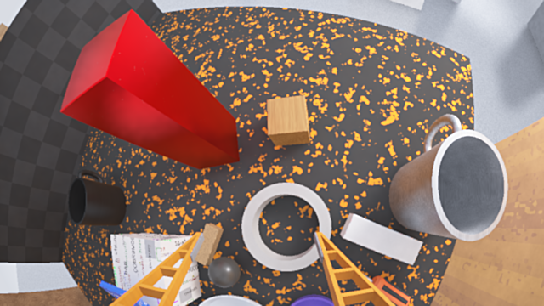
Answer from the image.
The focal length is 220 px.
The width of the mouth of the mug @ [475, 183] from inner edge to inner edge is 3 in.
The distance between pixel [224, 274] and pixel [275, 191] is 4 in.
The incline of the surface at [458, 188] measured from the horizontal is 90°.
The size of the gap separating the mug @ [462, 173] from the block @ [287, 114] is 4 in.
